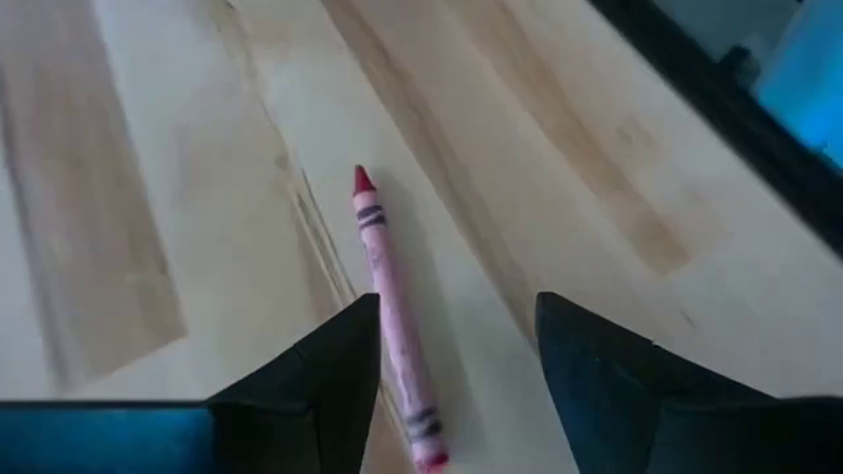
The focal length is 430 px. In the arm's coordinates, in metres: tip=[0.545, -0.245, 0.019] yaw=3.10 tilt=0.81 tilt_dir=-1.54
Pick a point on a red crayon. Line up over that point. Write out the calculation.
Red crayon: pixel (393, 316)
Going straight down, the gripper lands at: (463, 331)
Offset right in the picture ≈ -0.020 m
Offset up in the picture ≈ 0.003 m
Picture right, in the arm's axes = (cos(yaw), sin(yaw)) = (cos(3.10), sin(3.10)) = (-0.999, 0.042)
Picture up, in the arm's axes = (-sin(yaw), cos(yaw)) = (-0.042, -0.999)
Move = offset right × picture right + offset up × picture up = -0.020 × (-0.999, 0.042) + 0.003 × (-0.042, -0.999) = (0.020, -0.004) m
Goal = tip + move = (0.545, -0.245) + (0.020, -0.004) = (0.565, -0.249) m
Distance to move = √(0.020² + (-0.004)²) = 0.02040 m
Lined up before moving (within 0.02 m)? 0.02040 ≥ 0.02, so no
